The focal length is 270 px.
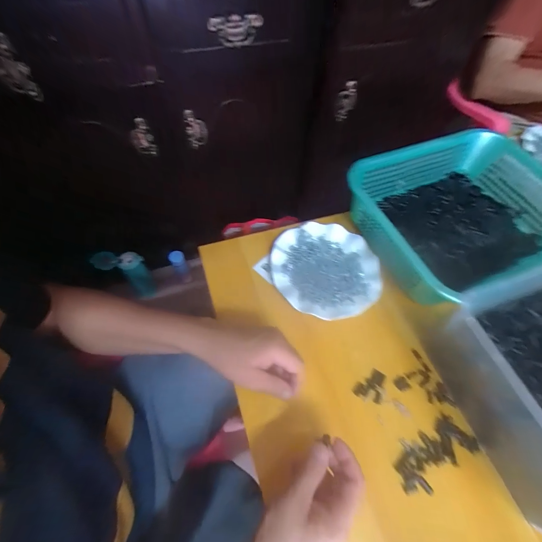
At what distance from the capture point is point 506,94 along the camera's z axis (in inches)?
30.14

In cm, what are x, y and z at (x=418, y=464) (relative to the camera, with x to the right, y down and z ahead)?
(19.2, 25.1, 35.7)

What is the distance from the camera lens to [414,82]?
2.351ft

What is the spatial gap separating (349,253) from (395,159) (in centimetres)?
20.2

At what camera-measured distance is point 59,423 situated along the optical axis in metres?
0.275

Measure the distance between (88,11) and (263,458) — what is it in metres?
0.706

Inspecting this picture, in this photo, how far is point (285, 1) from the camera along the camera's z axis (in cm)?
51.2

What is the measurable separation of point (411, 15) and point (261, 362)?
0.666 metres

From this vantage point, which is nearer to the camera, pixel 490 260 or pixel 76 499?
pixel 76 499

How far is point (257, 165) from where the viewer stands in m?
0.720

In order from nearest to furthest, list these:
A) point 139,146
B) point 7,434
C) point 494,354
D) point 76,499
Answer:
point 7,434
point 76,499
point 494,354
point 139,146

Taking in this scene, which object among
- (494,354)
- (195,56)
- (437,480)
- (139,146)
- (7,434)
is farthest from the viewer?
(139,146)

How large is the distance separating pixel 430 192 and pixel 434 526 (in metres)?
0.555

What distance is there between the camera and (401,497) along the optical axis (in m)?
0.341

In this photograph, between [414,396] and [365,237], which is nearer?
[414,396]

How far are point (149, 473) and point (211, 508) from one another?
10.6 cm

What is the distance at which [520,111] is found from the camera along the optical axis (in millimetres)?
786

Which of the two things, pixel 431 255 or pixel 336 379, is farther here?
pixel 431 255

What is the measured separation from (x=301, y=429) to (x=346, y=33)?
67.8 cm

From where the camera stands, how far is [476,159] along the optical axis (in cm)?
58.4

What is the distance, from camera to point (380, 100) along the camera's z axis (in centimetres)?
70.7

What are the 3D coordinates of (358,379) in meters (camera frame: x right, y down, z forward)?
(0.128, 0.159, 0.404)

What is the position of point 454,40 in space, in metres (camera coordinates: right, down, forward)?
(0.432, -0.543, 0.648)
